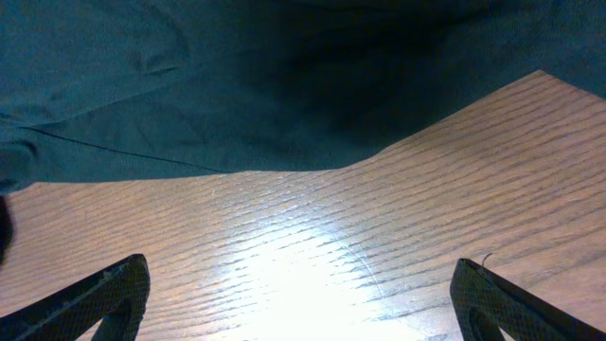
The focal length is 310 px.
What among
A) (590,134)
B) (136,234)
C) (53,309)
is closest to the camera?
(53,309)

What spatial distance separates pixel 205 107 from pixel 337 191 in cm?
9.6

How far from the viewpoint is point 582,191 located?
0.535 ft

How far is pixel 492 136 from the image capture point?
168 mm

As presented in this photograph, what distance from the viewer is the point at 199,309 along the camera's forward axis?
0.206 meters

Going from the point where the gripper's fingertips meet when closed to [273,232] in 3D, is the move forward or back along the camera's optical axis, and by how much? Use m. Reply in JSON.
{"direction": "forward", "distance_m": 0.098}

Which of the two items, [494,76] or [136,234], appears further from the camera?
[136,234]

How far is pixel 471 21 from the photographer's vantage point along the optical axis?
0.162 meters

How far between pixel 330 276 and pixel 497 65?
0.151 meters

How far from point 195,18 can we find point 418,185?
164mm

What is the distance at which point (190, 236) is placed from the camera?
7.93 inches

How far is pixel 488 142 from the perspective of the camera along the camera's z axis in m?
0.168

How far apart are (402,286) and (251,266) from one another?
94 mm

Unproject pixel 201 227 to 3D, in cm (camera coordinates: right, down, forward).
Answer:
(-6.4, 3.8, 20.0)

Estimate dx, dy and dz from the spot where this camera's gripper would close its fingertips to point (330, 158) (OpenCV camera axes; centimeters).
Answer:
(1.8, -4.1, 8.7)

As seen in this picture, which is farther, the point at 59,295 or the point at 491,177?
the point at 491,177

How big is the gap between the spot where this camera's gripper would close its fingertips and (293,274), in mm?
103

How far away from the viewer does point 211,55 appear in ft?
0.612

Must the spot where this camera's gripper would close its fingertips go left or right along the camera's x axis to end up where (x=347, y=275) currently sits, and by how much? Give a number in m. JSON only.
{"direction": "right", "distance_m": 0.029}

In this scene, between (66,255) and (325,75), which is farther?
(66,255)

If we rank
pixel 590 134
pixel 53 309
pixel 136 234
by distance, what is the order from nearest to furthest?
pixel 53 309
pixel 590 134
pixel 136 234

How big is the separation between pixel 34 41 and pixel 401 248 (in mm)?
270

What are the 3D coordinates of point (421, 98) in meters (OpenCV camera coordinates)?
(0.068, -0.039, 0.170)

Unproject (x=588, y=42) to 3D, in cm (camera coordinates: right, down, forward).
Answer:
(14.6, -6.4, 15.5)

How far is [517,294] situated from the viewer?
2.79 inches

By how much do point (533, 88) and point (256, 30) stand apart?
156mm

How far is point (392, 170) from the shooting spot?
0.584ft
